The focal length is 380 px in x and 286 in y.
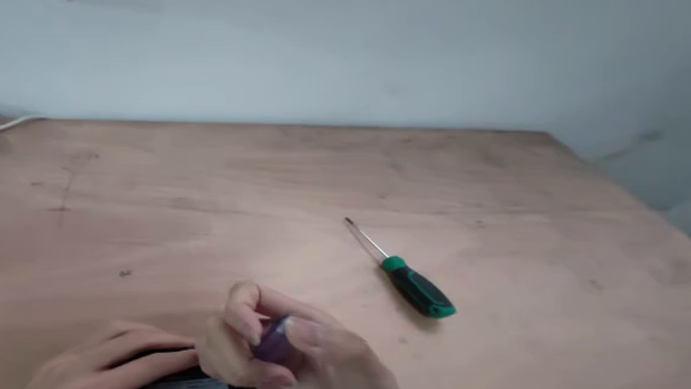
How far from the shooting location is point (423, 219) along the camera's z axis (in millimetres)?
500

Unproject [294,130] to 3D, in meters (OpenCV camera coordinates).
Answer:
(-0.072, -0.119, 0.568)

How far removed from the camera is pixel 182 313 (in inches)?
11.00

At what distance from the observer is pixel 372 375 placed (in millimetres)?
176

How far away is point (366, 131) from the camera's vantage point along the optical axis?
2.068 feet

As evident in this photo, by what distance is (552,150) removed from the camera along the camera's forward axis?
2.454 ft

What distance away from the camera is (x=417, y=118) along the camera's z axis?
0.674 metres

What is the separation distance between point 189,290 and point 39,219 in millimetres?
181

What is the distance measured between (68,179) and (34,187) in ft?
0.127

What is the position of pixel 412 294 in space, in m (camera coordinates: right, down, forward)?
(0.057, 0.121, 0.383)

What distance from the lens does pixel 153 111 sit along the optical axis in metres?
0.463

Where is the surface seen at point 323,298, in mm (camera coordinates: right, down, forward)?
(-17, 124, 354)

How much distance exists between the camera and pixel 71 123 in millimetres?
420

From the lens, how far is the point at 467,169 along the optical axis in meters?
0.623
